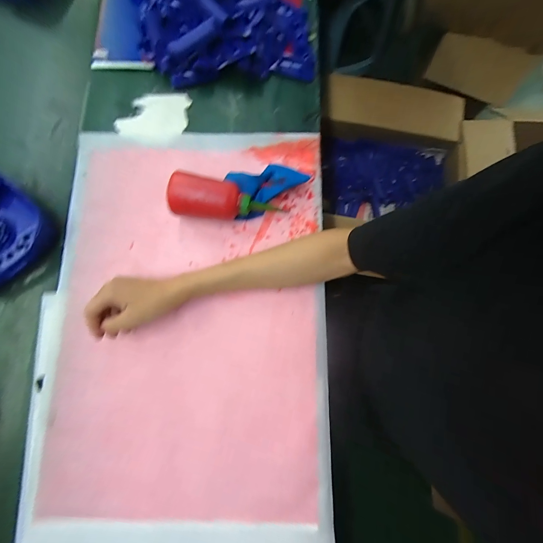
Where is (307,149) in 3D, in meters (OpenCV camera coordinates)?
(0.059, -0.204, 0.430)

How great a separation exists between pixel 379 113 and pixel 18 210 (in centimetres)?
107.3

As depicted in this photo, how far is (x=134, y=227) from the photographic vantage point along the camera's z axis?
400 millimetres

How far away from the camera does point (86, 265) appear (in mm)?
390

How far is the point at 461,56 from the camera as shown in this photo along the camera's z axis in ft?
3.710

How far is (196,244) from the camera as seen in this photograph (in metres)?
0.398

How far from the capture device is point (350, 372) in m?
0.366

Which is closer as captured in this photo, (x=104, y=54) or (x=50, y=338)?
(x=50, y=338)

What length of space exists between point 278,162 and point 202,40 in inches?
8.67

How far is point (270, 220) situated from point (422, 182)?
837 millimetres

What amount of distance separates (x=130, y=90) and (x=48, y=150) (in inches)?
6.78

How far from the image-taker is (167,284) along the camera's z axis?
1.123 feet

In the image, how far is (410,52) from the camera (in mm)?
1420

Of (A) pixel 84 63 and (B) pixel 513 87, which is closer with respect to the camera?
(A) pixel 84 63

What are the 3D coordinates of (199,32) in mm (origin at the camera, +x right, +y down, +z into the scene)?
(-114, -376, 405)

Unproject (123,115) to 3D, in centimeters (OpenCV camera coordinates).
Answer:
(-25.7, -27.1, 44.7)

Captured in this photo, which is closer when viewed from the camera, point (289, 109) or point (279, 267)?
point (279, 267)

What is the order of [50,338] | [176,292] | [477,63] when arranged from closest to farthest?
[176,292], [50,338], [477,63]

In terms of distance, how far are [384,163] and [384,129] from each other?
0.390 ft

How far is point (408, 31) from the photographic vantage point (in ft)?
4.298

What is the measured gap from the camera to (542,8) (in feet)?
3.505

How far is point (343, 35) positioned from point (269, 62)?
1250 millimetres

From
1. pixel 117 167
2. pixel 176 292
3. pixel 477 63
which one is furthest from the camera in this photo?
pixel 477 63
